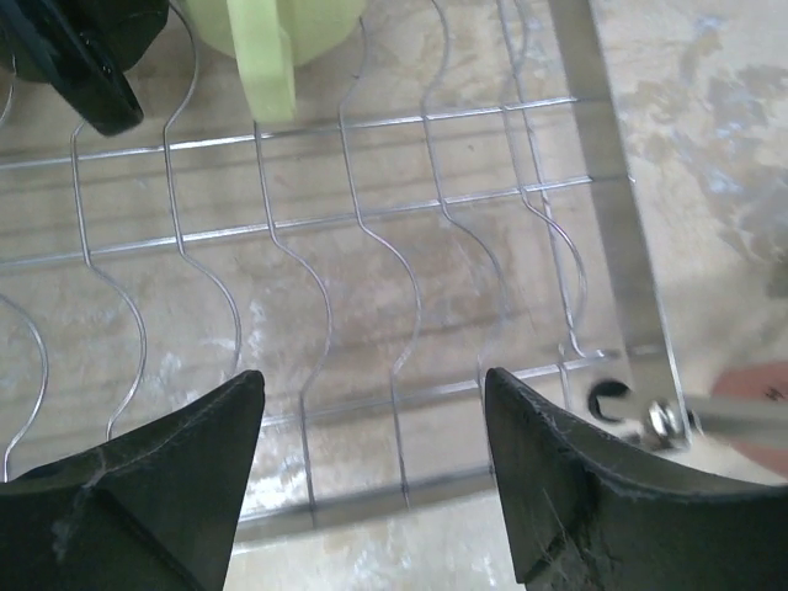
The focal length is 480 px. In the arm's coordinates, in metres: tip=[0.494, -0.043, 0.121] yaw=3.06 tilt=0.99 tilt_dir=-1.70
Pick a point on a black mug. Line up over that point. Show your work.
Black mug: at (78, 46)
Where the gripper would land: (366, 377)
Error right in the image ≈ -0.100 m
Error up in the image ≈ 0.109 m
Image right, in the arm's axes = (cos(yaw), sin(yaw)) = (cos(3.06), sin(3.06)) = (-0.997, 0.082)
Image up, in the arm's axes = (-sin(yaw), cos(yaw)) = (-0.082, -0.997)
Move = error right · image right + error up · image up = -0.100 · (-0.997, 0.082) + 0.109 · (-0.082, -0.997) = (0.091, -0.117) m
New position = tip + move = (0.494, -0.043) + (0.091, -0.117) = (0.585, -0.160) m
Length of the move = √(0.091² + (-0.117)²) = 0.148 m
Lined up to begin with (within 0.02 m)? 0.148 ≥ 0.02, so no
